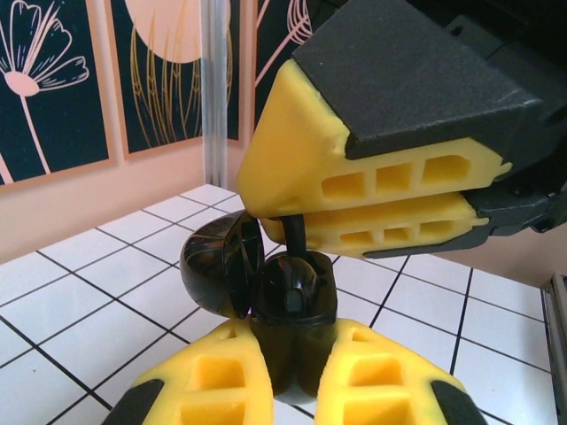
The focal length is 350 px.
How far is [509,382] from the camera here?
381mm

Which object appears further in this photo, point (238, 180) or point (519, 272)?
point (519, 272)

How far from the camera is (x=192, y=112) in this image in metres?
0.790

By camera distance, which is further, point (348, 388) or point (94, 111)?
point (94, 111)

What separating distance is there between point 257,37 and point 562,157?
73.6 centimetres

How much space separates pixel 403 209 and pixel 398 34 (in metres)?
0.046

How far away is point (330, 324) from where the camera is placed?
8.0cm

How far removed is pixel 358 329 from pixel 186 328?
15.06 inches

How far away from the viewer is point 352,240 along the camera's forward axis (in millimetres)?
114

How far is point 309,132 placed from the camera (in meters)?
0.081

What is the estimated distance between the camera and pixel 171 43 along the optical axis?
688 millimetres

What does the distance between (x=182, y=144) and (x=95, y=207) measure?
240mm

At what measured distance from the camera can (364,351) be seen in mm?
73

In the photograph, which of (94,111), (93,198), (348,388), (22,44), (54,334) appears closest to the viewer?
(348,388)

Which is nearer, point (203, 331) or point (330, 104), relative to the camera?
point (330, 104)

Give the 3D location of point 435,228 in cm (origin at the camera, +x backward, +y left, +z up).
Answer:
(-10.7, -4.7, -0.4)

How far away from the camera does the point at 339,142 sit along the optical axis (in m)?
0.075

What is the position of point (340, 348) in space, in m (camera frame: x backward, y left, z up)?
(-0.074, -0.012, -0.028)

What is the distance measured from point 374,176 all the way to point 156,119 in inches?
27.77

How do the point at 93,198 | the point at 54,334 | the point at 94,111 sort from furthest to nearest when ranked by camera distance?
the point at 93,198, the point at 94,111, the point at 54,334

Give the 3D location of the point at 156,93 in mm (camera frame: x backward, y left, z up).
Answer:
(-690, 248, 240)

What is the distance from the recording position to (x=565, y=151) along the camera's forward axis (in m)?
0.087

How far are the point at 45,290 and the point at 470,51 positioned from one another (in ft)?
1.798
